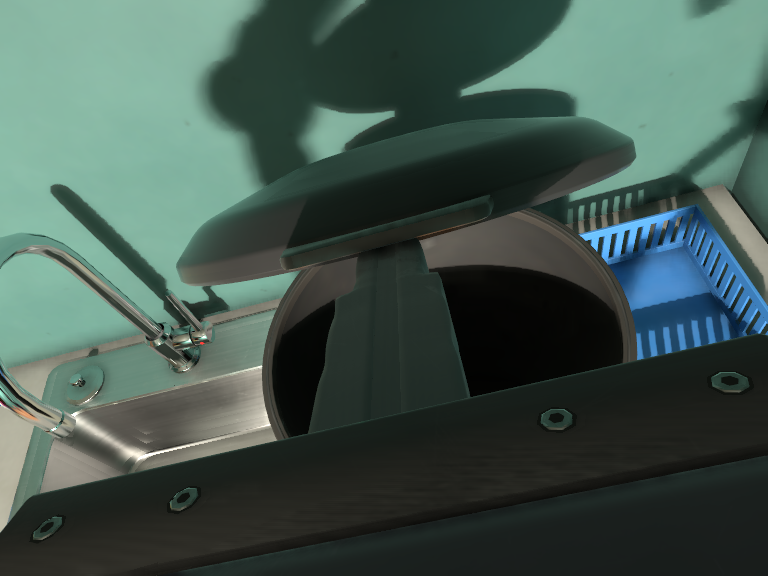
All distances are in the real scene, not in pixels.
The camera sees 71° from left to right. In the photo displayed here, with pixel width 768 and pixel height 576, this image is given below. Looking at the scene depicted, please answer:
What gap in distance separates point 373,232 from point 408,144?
7.8 cm

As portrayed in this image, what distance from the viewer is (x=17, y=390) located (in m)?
0.502

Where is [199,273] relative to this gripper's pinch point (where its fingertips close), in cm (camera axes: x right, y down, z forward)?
(-8.3, -0.1, 4.3)

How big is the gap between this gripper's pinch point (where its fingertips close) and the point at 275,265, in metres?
0.047

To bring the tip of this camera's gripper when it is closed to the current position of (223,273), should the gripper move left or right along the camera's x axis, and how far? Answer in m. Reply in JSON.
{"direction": "left", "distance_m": 0.069}

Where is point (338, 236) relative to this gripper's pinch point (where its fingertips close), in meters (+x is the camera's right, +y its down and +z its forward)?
(-0.020, -0.012, 0.002)

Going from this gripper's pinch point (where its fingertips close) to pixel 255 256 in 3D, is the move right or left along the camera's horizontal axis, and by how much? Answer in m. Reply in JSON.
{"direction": "left", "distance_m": 0.053}

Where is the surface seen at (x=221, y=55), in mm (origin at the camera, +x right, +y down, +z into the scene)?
(-163, -233, 536)

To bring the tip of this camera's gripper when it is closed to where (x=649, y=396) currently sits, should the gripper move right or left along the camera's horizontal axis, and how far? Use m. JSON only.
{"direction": "right", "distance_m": 0.028}

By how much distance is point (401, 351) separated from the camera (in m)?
0.112

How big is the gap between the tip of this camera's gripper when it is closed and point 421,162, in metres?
0.045

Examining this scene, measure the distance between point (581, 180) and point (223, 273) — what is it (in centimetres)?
14.4

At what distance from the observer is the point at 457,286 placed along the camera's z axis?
516 millimetres

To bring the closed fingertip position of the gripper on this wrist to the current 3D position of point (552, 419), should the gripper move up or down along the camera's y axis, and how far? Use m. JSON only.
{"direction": "down", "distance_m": 0.022}

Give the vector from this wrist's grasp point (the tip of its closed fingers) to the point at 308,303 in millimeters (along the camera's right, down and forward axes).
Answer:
(-65, 18, 243)

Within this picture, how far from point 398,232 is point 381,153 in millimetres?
74

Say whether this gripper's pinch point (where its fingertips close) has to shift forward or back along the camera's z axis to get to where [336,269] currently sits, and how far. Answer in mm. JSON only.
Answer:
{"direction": "forward", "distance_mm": 255}

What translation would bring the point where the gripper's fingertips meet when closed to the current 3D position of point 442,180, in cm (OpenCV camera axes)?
(1.7, -3.3, 0.6)

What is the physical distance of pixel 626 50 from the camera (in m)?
0.591

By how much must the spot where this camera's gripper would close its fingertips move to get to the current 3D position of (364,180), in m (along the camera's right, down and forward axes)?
(-0.012, -0.035, 0.015)
